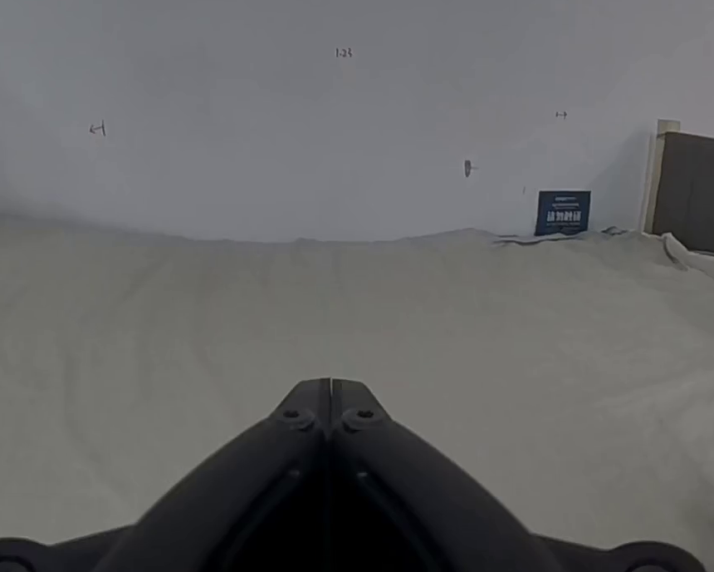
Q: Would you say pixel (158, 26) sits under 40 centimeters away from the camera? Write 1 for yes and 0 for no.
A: 0
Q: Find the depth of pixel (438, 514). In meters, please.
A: 0.071
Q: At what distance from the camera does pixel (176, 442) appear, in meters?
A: 0.461
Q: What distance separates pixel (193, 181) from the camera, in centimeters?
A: 112.4
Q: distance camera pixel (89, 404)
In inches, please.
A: 19.1
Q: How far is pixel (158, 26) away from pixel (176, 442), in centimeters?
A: 98.6
